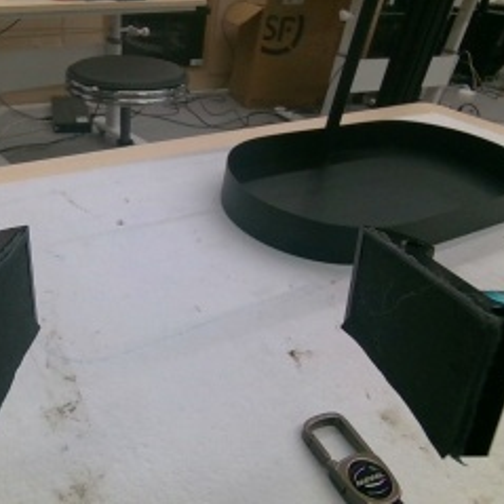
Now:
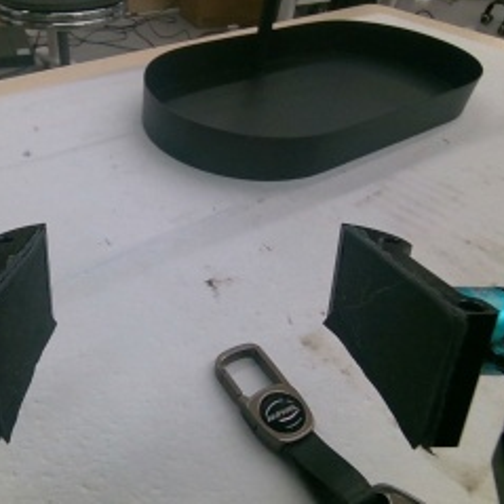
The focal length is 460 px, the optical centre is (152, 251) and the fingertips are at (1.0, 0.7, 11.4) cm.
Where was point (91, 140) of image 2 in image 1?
[176, 214]
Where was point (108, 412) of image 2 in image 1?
[208, 462]
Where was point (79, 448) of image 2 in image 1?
[184, 491]
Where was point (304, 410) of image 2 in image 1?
[390, 479]
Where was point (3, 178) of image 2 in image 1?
[101, 243]
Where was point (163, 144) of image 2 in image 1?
[241, 223]
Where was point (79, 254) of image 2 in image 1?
[173, 317]
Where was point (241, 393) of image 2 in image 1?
[330, 457]
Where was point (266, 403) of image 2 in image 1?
[354, 469]
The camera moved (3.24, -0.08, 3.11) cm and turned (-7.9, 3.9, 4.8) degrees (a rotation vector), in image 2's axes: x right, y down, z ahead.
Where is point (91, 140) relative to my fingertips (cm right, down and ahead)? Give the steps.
Same point in image 1: (176, 214)
Lens distortion: small
With the camera's turn undone = (176, 214) rotated by (7.9, -3.9, -4.8) degrees = (139, 149)
Shift in x = 139 - 91 = 48 px
Pixels from centre = 139 - 152 = -13 px
Depth = (focal length * move right - pixels from centre * move ahead) / shift = (460 * 3.24 - (-13) * 3.11) / 48 = (1490.4 - (-40.43)) / 48 = 1530.83 / 48 = 31.9 cm
Right of the camera = (x - centre x) * depth / focal length = (91 - 152) * 31.9 / 460 = -4.2 cm
Down from the camera = (y - centre y) * depth / focal length = (140 - 251) * 31.9 / 460 = -7.7 cm
From the fingertips = (right, down, depth) - fingertips = (-4.2, -7.7, 31.9) - (1.0, 0.7, 11.4) = (-5.2, -8.4, 20.5) cm
If I closed now, would that point be between the fingertips? no
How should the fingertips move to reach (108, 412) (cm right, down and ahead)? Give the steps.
Same point in image 1: (208, 462)
Lens distortion: small
With the camera's turn undone = (208, 462) rotated by (7.9, -3.9, -4.8) degrees = (188, 385)
Shift in x = 188 - 108 = 80 px
Pixels from centre = 188 - 152 = 36 px
Depth = (focal length * move right - pixels from centre * move ahead) / shift = (460 * 3.24 - 36 * 3.11) / 80 = (1490.4 - 111.96) / 80 = 1378.44 / 80 = 17.2 cm
Right of the camera = (x - centre x) * depth / focal length = (108 - 152) * 17.2 / 460 = -1.6 cm
Down from the camera = (y - centre y) * depth / focal length = (412 - 251) * 17.2 / 460 = 6.0 cm
From the fingertips = (right, down, depth) - fingertips = (-1.6, 6.0, 17.2) - (1.0, 0.7, 11.4) = (-2.6, 5.3, 5.8) cm
If I closed now, would that point be between the fingertips? no
